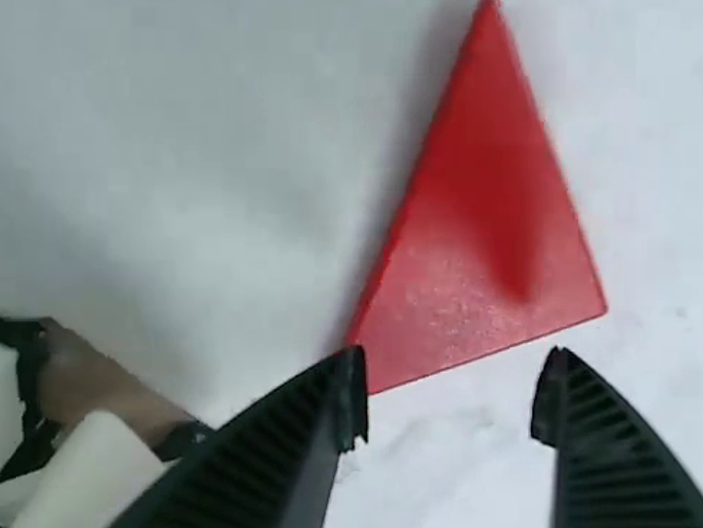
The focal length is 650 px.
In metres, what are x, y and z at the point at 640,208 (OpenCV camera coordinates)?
(0.062, -0.012, 0.134)

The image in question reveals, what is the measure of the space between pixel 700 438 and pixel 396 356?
8.0 centimetres

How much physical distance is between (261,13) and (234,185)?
34mm

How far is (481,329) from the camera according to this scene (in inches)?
5.60

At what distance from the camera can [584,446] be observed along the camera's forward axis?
0.096 m

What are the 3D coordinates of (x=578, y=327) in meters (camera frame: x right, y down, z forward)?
(0.052, 0.015, 0.146)

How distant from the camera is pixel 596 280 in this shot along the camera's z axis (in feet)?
0.451

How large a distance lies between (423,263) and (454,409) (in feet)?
0.134

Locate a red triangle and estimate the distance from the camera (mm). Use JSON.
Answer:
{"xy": [491, 227], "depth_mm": 134}

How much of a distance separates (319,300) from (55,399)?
7.2cm

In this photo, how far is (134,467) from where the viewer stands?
0.132 m

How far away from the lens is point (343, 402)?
116 millimetres

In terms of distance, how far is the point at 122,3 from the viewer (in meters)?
0.126

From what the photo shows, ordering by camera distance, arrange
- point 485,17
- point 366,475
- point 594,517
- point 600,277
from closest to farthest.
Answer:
point 594,517, point 485,17, point 600,277, point 366,475

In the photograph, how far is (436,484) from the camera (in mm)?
164

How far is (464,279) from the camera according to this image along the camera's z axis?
13.8 cm

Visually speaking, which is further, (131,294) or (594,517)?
(131,294)

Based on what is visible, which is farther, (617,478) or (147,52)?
(147,52)
